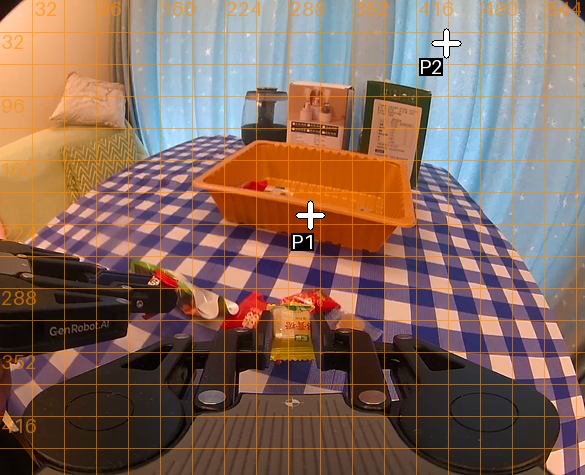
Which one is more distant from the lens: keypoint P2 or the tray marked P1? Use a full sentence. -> Out of keypoint P2 and the tray marked P1, the one further from the camera is keypoint P2.
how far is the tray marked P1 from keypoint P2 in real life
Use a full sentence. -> The real-world distance between keypoint P2 and the tray marked P1 is approximately 708 millimeters.
